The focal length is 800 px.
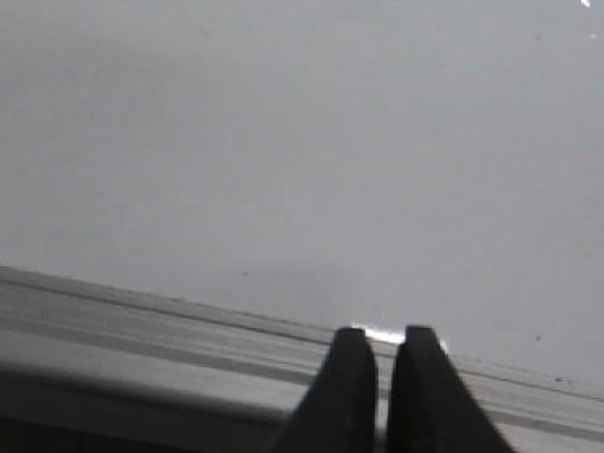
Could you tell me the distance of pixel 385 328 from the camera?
0.586 feet

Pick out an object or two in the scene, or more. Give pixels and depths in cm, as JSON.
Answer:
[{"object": "grey rail", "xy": [64, 320], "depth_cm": 17.3}, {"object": "whiteboard", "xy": [356, 93], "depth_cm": 17.9}]

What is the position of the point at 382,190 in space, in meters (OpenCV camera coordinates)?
(0.018, -0.008, 0.179)

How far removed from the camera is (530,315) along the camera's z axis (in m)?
0.180

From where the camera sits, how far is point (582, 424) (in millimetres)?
180

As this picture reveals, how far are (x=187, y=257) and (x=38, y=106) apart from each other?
0.145ft

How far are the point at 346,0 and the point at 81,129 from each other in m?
0.064

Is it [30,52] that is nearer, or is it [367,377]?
[367,377]

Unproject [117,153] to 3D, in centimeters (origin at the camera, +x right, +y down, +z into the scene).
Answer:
(-3.9, -1.6, 17.5)

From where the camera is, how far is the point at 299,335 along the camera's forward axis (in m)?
0.177

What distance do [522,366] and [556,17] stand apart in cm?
8.1

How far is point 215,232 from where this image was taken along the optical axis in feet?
0.578

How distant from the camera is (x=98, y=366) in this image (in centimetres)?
17.2

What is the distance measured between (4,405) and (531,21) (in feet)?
0.457

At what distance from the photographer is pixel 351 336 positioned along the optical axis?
0.109 metres

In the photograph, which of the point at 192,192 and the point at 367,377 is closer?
the point at 367,377

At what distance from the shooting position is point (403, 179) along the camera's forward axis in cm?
17.9
